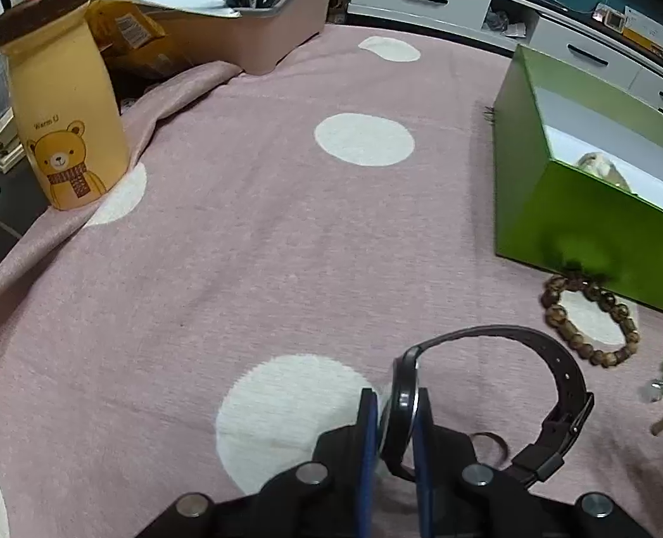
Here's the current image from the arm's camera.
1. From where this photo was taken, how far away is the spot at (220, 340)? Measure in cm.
It's 17.0 cm away.
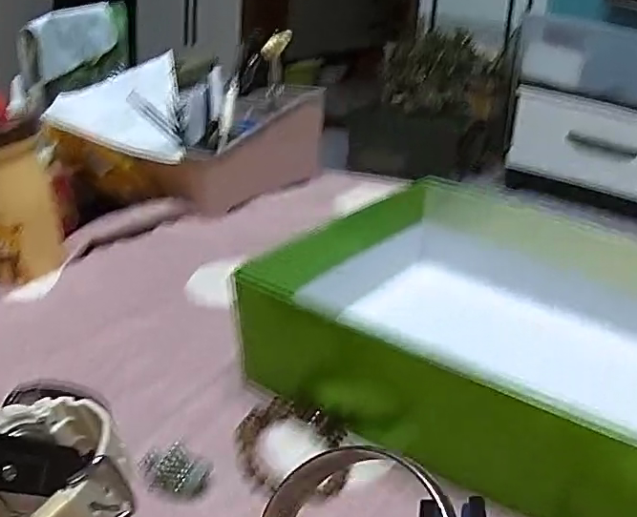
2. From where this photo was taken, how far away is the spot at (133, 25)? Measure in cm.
It's 313.2 cm away.
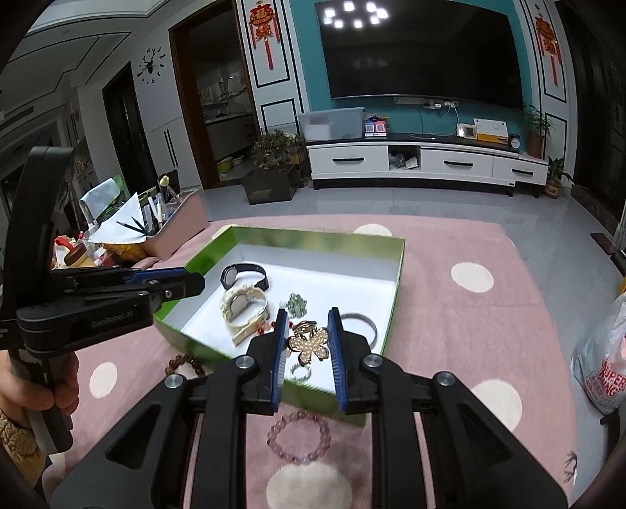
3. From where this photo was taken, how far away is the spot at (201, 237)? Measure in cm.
It's 54.2 cm away.
